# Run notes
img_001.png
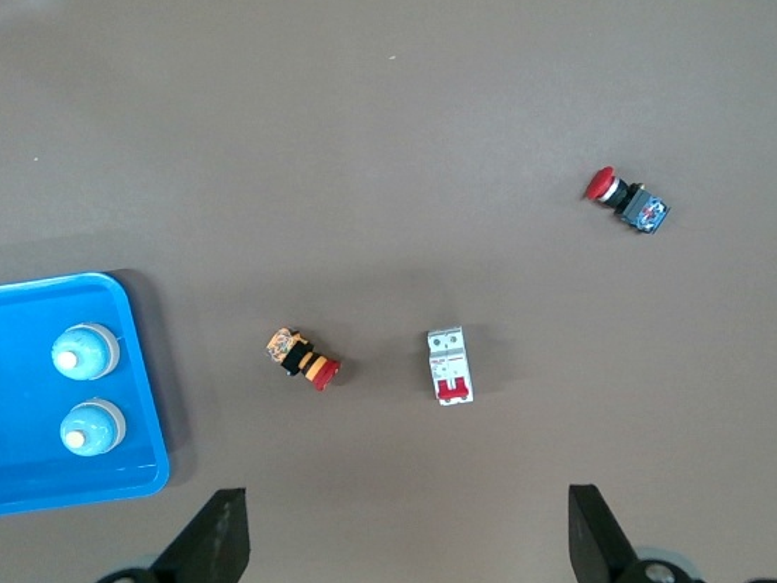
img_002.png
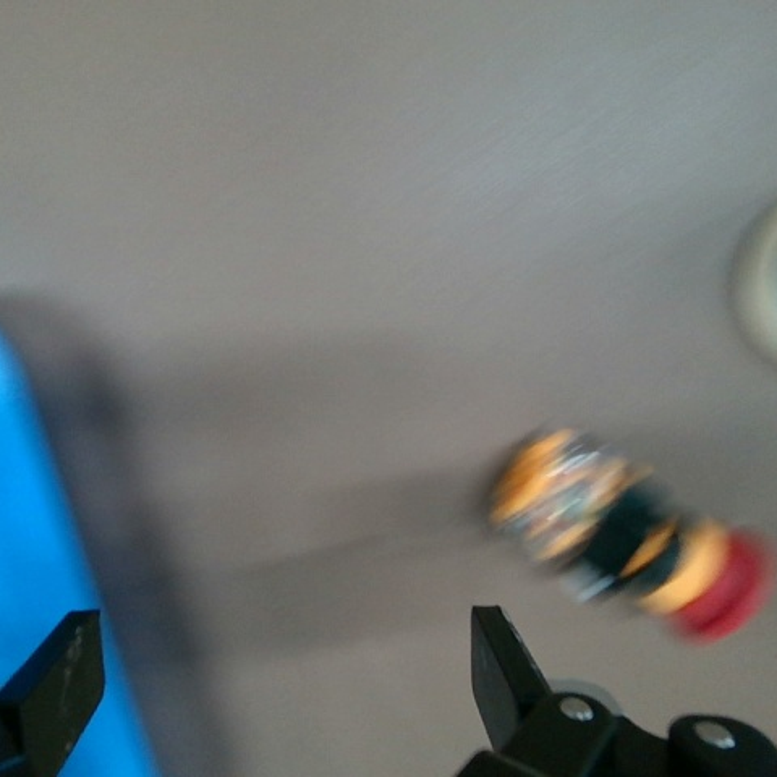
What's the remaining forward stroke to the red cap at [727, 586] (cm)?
Roughly 2.4 centimeters.
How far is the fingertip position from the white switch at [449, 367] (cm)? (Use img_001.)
That's about 38.7 centimeters.
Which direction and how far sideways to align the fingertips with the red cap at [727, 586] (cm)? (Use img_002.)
13.3 centimeters right, more or less.
